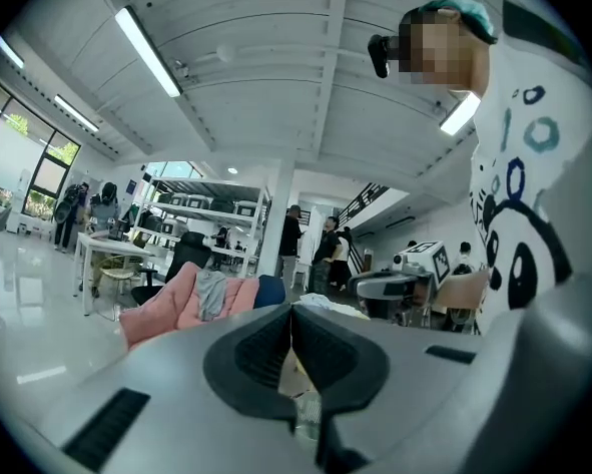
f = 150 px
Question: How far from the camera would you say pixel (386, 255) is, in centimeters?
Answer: The depth is 502.2 cm.

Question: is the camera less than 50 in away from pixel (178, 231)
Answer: no

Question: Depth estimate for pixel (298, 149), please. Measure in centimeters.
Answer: Roughly 238.5 cm from the viewpoint.

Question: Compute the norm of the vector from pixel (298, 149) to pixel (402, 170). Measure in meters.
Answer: Roughly 1.946 m in a straight line.

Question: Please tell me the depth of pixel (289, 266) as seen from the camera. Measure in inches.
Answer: Around 93.7 in.

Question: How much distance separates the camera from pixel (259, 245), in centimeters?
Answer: Roughly 219.3 cm from the viewpoint.

